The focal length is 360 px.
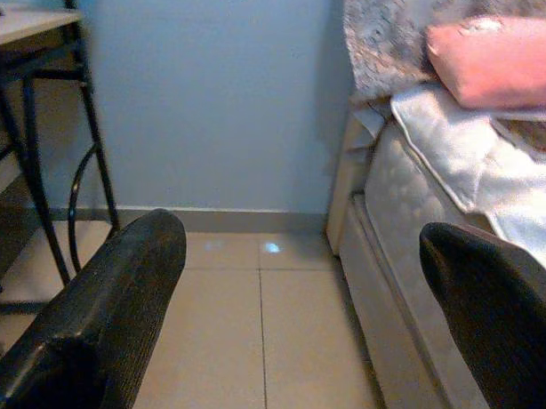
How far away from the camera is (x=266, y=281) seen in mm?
1068

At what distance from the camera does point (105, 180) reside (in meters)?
1.056

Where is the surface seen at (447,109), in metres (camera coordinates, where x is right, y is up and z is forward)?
(0.343, 0.186, 0.700)

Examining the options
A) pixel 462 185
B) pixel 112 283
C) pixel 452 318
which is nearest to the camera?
pixel 112 283

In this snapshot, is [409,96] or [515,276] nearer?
[515,276]

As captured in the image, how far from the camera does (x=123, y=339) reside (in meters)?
0.066

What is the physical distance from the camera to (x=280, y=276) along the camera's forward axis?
1092 mm

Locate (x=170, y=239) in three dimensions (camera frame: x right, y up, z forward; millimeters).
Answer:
(-25, -9, 90)

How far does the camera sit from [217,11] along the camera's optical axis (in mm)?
863

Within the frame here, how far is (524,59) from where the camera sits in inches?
25.43

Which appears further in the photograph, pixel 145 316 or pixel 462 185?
pixel 462 185

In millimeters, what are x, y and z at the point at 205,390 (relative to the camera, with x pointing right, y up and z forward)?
(-148, -411, 807)

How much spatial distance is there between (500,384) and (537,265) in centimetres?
2.5

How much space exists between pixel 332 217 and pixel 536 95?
0.626 meters

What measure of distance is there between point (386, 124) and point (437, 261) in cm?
79.8

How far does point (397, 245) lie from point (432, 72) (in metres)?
0.393

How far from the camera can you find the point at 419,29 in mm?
787

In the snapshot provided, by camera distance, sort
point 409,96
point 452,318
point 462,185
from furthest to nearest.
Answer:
point 409,96 > point 462,185 > point 452,318

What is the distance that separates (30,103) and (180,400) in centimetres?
66.5

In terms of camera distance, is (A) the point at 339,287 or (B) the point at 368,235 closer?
(B) the point at 368,235

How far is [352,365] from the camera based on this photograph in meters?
0.864

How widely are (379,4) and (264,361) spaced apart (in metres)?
0.842

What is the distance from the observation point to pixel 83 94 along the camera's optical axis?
2.968ft
